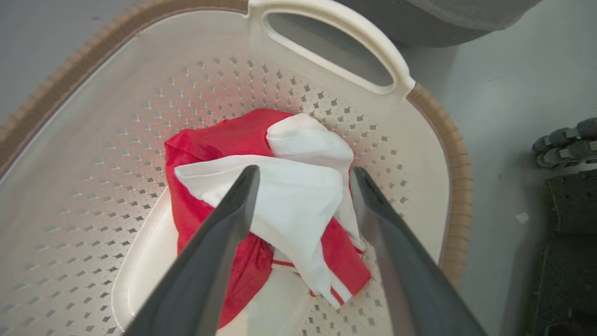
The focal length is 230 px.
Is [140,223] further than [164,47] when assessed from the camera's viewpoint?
Yes

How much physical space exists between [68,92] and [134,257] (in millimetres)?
159

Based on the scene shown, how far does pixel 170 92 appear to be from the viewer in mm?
168

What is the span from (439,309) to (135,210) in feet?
0.717

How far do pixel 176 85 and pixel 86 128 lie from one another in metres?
0.064

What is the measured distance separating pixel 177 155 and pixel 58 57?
0.253m

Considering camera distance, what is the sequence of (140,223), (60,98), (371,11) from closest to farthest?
(60,98) < (140,223) < (371,11)

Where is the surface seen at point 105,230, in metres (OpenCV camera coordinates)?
(-0.145, 0.053, 0.165)

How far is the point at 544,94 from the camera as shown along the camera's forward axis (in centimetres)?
36.6

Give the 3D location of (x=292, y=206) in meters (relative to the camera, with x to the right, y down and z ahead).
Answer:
(-0.005, 0.036, 0.176)

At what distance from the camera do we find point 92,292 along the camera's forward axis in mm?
163

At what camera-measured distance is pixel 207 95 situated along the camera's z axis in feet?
0.644

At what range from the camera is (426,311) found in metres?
0.054

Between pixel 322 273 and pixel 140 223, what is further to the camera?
pixel 140 223

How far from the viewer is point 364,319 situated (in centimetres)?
17.9

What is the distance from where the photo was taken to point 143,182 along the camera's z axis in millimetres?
187

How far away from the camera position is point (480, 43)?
0.377 m

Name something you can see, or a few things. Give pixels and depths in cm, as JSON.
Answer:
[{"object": "basket wall", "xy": [317, 80], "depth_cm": 18.1}]
